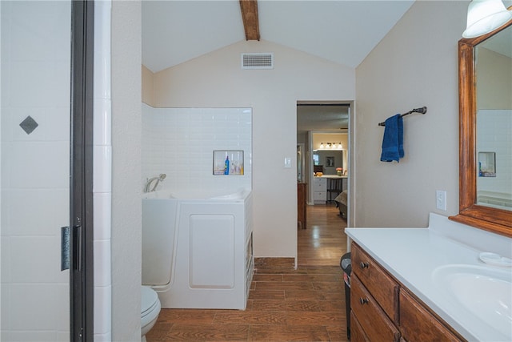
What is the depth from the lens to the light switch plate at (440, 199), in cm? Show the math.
Edge pixels: (441, 190), (441, 210)
Actual size across the view ~ 11.4 cm
Size in pixels = 210 - 190 = 20 px
Focal length ~ 240 px
Distance from the camera = focal length * actual size / size in pixels = 240 * 11.4 / 20 = 136.8 cm
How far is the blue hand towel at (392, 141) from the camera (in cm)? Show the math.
Edge pixels: (397, 113), (397, 162)
Actual size across the view ~ 34.7 cm
Size in pixels = 162 - 113 = 49 px
Distance from the camera = focal length * actual size / size in pixels = 240 * 34.7 / 49 = 170.0 cm
